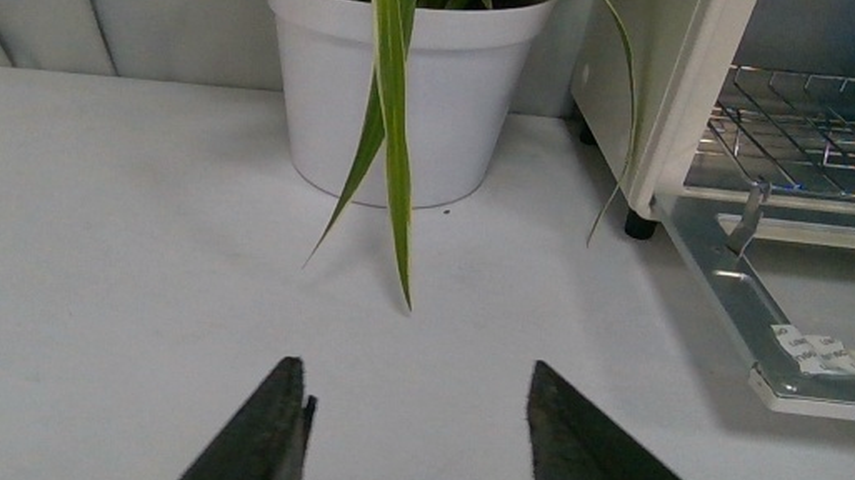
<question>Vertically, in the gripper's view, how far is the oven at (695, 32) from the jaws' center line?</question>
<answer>up 0.1 inches</answer>
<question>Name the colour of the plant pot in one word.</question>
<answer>White</answer>
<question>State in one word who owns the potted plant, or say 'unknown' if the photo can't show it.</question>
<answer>Unknown</answer>
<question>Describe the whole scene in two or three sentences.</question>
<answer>A white pot holding a plant with long, striped green leaves stands on a pale surface near a light-coloured wall. To its right is a light-coloured toaster oven with its door open and a wire rack inside. Two dark gripper fingers reach in from the bottom of the view.</answer>
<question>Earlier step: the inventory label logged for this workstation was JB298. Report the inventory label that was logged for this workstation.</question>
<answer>The inventory label logged for this workstation was JB298.</answer>
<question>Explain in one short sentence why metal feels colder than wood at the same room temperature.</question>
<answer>Metal conducts heat away from your skin faster than wood does.</answer>
